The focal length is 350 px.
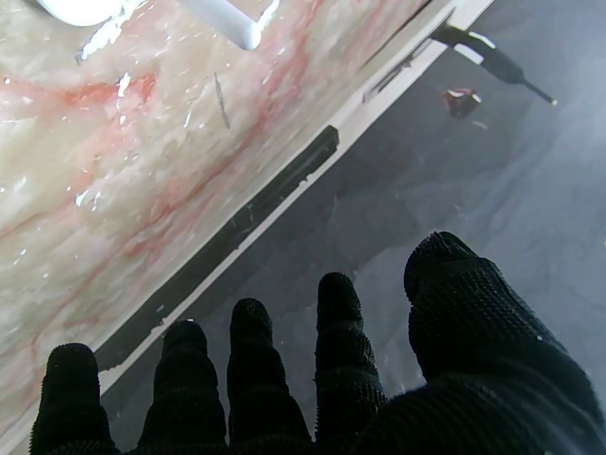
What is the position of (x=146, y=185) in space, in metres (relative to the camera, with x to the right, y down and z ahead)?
(-0.156, -0.042, 0.329)

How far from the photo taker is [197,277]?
1.821 feet

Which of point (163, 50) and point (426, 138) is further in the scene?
point (426, 138)

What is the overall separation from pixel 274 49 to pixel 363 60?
1.164 feet

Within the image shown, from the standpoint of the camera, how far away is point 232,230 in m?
0.580

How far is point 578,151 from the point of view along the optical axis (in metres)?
0.633

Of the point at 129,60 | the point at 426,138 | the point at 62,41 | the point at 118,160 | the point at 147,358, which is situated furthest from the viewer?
the point at 426,138

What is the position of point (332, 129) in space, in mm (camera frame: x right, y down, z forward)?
(53, -178, 644)

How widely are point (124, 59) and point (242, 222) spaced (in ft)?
1.284

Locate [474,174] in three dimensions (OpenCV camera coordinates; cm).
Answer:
(28.7, -8.9, 61.4)

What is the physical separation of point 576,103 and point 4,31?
814mm

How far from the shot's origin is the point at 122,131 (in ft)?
0.809

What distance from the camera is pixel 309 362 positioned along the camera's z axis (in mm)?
520

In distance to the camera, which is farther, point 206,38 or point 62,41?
point 206,38

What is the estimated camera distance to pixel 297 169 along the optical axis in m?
0.617

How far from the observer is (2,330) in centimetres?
29.3

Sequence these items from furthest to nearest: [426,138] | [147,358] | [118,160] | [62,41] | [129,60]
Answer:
1. [426,138]
2. [147,358]
3. [118,160]
4. [129,60]
5. [62,41]

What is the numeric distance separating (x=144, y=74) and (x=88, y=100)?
0.043 metres

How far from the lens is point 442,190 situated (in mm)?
605

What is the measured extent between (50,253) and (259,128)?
29.5 centimetres

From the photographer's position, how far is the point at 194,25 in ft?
0.771

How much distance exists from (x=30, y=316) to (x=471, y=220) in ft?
2.023
